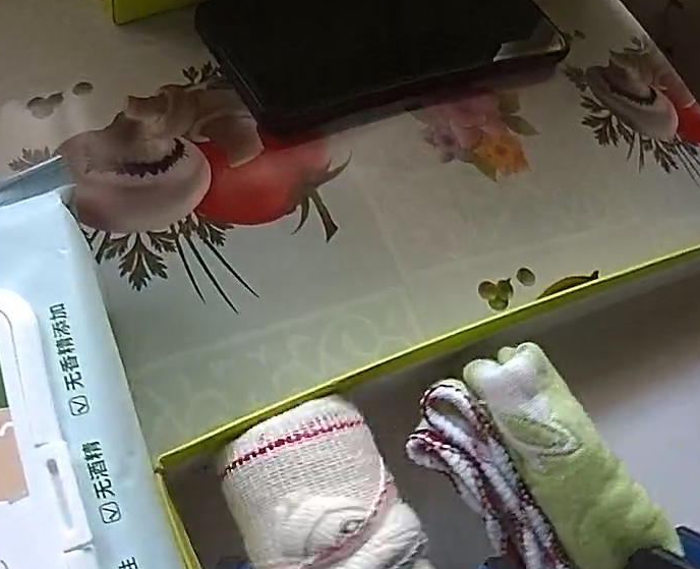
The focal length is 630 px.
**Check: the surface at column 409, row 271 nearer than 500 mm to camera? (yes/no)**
yes

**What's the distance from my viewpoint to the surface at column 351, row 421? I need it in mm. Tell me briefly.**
About 152 mm.

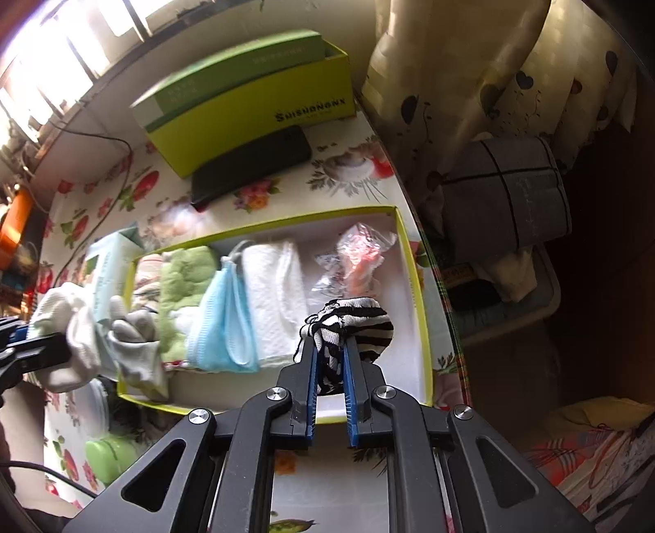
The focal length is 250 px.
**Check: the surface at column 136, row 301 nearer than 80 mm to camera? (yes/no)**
no

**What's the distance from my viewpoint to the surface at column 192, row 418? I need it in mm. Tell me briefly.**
About 63 mm.

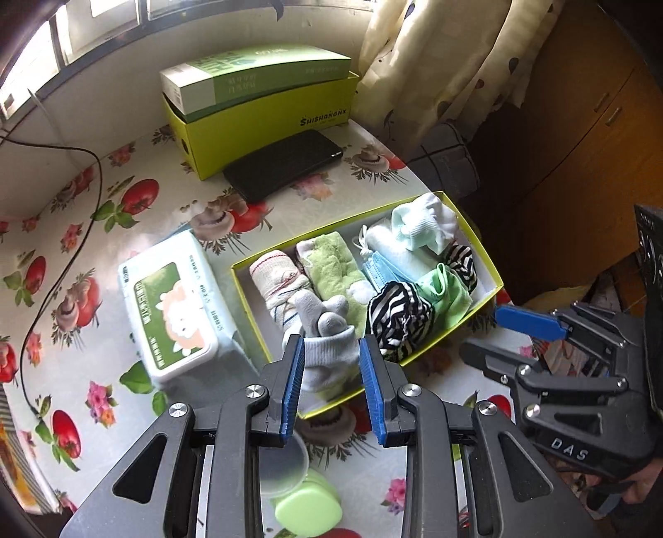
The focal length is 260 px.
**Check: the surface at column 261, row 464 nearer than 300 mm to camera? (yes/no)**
yes

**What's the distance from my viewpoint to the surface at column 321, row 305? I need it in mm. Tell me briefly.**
About 192 mm.

